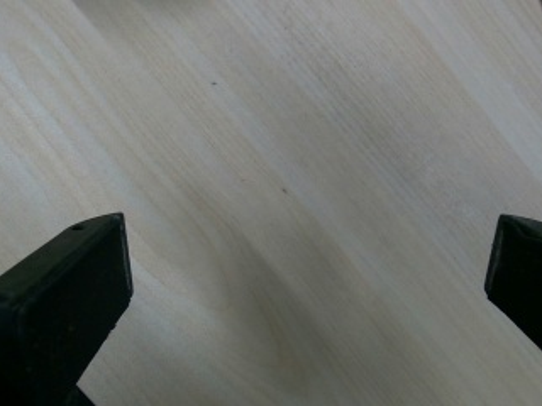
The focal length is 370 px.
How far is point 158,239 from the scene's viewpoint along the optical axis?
14.4 centimetres

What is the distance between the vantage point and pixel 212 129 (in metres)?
0.145

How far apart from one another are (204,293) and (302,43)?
0.107 meters

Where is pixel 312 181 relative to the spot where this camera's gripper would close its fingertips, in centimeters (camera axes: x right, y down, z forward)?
(0.6, -1.5, 3.5)

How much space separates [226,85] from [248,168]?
0.034m

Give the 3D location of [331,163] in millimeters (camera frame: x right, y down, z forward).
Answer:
(24, -16, 148)

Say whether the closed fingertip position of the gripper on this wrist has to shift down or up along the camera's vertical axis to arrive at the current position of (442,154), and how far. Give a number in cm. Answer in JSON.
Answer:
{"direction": "up", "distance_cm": 2.6}

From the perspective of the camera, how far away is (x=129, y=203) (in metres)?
0.143

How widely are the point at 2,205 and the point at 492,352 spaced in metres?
0.205

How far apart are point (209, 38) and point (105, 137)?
5.6 cm

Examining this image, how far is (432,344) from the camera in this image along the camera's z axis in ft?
0.495

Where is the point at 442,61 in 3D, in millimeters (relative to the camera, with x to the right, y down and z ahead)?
(71, -58, 150)

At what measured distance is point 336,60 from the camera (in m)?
0.147

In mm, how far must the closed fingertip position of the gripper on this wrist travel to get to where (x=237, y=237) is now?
41

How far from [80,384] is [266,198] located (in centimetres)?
10.2

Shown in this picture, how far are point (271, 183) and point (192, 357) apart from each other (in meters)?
0.076

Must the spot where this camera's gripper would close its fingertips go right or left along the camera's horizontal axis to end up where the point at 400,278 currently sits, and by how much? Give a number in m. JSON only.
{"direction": "right", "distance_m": 0.043}

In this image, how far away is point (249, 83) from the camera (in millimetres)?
145

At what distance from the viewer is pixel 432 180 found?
0.493ft

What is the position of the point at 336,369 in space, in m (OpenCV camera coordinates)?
(0.026, 0.068, 0.149)

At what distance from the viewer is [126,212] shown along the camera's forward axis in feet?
0.470

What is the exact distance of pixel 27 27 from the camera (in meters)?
0.140
